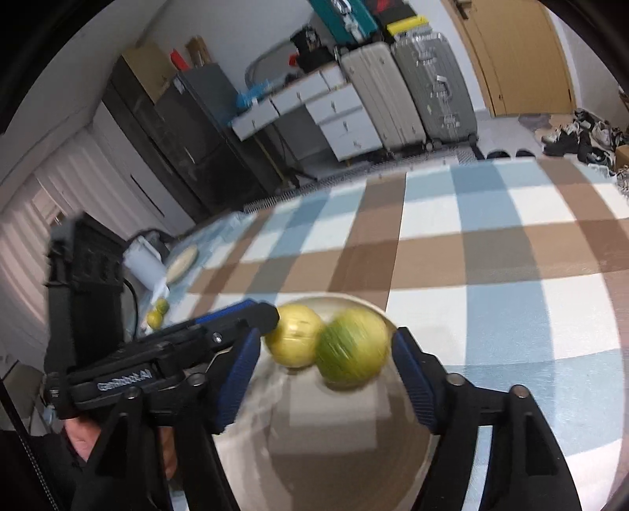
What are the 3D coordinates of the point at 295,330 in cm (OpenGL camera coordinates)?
(-2.1, -4.0, -16.3)

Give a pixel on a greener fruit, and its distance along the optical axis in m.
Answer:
(350, 349), 0.139 m

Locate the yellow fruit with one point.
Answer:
(296, 335)

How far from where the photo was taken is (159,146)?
6.287 feet

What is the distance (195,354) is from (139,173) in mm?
3508

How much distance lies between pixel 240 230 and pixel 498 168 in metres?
0.482

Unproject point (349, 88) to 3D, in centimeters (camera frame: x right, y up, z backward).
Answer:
(15.0, 115.0, -118.5)

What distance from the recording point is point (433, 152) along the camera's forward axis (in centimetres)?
130.2

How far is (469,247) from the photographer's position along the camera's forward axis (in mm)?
189

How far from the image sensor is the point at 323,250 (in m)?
0.292

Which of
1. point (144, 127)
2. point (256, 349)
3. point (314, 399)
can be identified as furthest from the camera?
point (144, 127)

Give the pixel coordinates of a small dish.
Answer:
(181,261)

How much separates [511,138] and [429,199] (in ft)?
5.180

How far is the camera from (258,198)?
2104 millimetres

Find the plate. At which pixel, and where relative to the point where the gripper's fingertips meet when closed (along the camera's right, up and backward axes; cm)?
[333,440], offset (0.5, -7.7, -0.5)

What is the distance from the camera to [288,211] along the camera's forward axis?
1.399 ft

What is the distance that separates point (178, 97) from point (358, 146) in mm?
1625

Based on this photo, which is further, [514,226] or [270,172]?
[270,172]

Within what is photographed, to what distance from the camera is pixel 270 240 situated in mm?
380

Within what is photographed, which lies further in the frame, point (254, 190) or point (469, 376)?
point (254, 190)

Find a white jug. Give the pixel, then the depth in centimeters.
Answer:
[143,266], 87.2 centimeters

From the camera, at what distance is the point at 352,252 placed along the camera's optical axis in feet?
0.859
